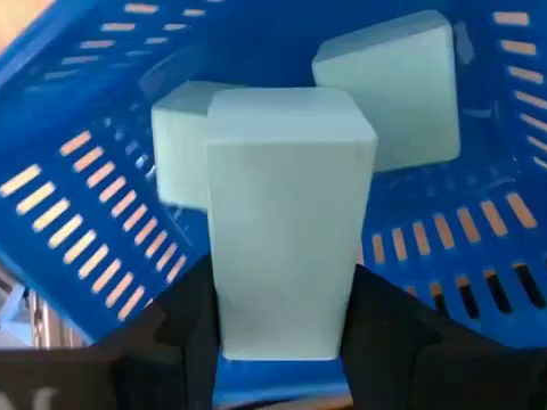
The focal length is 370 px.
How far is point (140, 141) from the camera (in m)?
0.163
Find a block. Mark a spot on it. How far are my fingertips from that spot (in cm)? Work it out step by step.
Where the fingertips would meet: pixel (278, 264), depth ≈ 10.9 cm
Block: pixel (293, 136), depth ≈ 6.4 cm
Forward = object depth - fingertip depth = 6.4 - 10.9 = -4.5 cm
Right of the fingertips ≈ -0.2 cm
Down from the fingertips ≈ -3.0 cm
Straight-line distance = √(forward² + right² + down²) = √((-4.5)² + (-0.2)² + (-3.0)²) = 5.4 cm
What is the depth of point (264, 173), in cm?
6.7
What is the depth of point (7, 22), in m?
0.143
